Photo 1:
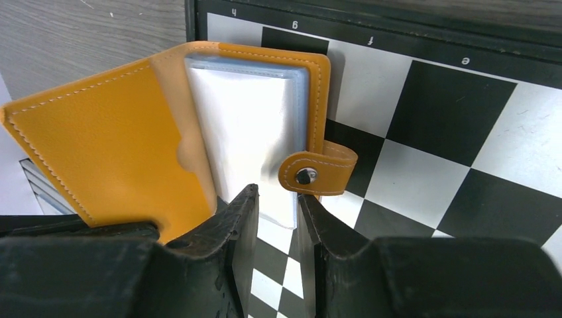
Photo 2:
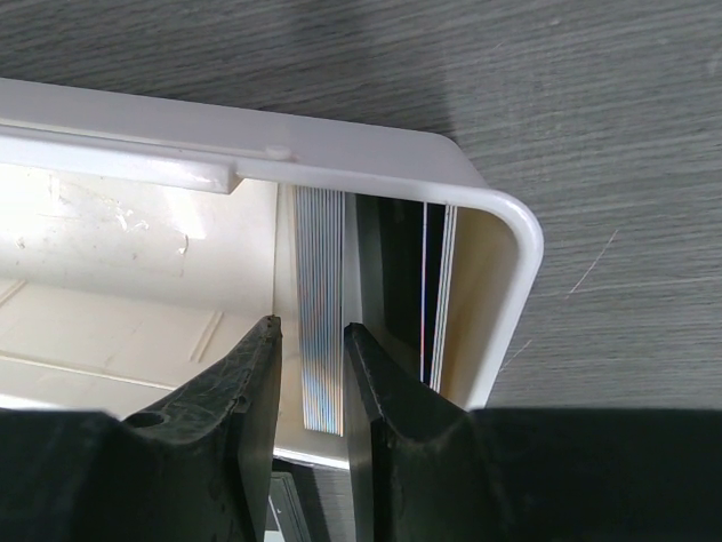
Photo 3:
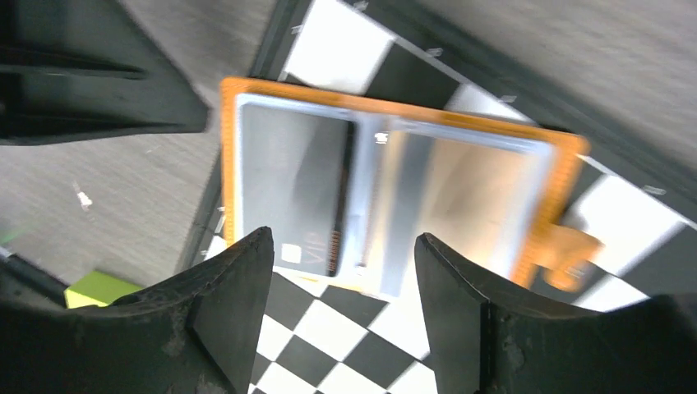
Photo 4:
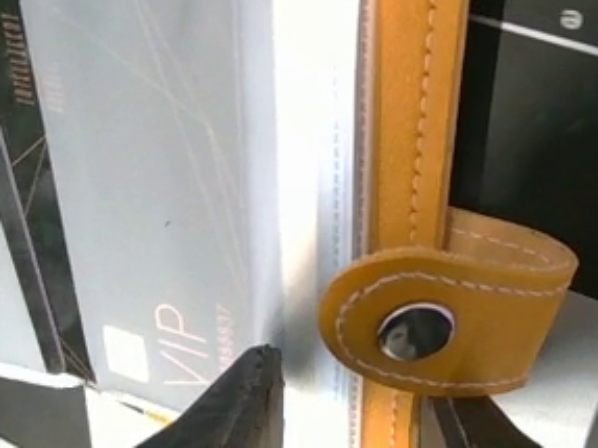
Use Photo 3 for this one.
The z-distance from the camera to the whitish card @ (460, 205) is 0.16 m.
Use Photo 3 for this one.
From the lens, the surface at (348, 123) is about 0.15 m away.
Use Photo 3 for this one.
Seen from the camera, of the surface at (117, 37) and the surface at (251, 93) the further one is the surface at (251, 93).
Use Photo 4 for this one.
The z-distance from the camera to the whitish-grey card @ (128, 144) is 0.14 m.
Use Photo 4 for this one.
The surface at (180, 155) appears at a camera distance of 0.14 m.
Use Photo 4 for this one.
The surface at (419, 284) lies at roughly 0.12 m from the camera.
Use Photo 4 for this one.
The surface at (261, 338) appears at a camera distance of 0.15 m.
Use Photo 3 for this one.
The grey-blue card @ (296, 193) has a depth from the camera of 0.17 m.
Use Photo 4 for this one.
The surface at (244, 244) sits 0.14 m from the camera.
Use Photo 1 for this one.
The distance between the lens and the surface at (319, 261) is 0.07 m.
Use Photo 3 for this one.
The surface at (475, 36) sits 0.16 m from the camera.
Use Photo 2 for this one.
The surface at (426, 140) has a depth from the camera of 0.15 m.
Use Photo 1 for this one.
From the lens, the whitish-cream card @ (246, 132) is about 0.14 m away.
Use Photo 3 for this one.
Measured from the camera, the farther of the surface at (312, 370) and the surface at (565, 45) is the surface at (312, 370).
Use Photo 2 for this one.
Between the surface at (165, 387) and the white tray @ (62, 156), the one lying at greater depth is the surface at (165, 387).
